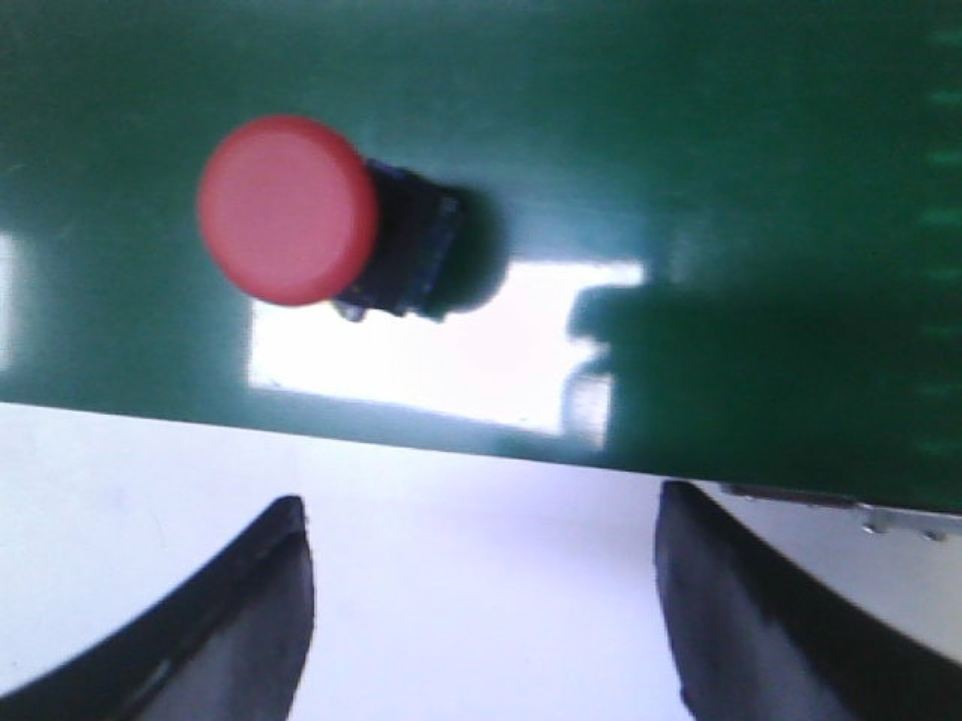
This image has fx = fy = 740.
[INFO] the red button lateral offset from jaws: left by 4 centimetres
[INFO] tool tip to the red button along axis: 6 centimetres
